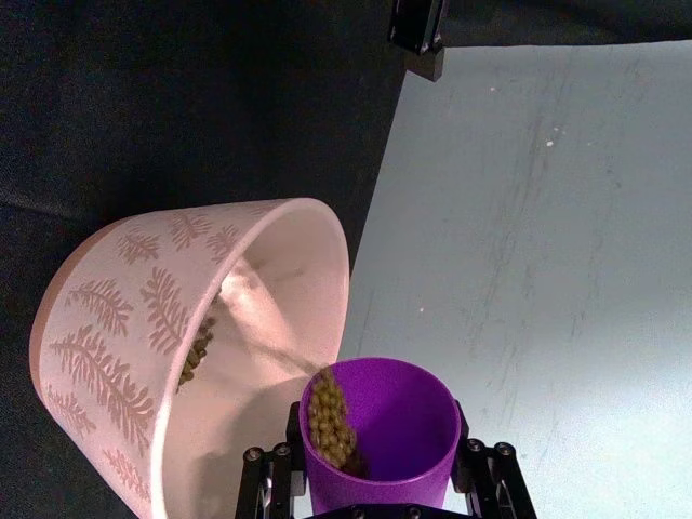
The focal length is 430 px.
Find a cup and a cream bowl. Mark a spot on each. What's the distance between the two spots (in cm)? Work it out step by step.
Cup: at (378, 434), depth ≈ 16.8 cm
Cream bowl: at (163, 358), depth ≈ 11.1 cm
Difference across the image ≈ 7.5 cm
Depth difference = 16.8 - 11.1 = 5.7 cm
Straight-line distance = sqrt(difference across the image^2 + depth difference^2) = sqrt(7.5^2 + 5.7^2) = 9.4 cm
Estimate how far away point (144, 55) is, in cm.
16.8
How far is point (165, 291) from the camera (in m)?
0.121
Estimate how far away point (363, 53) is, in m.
0.364
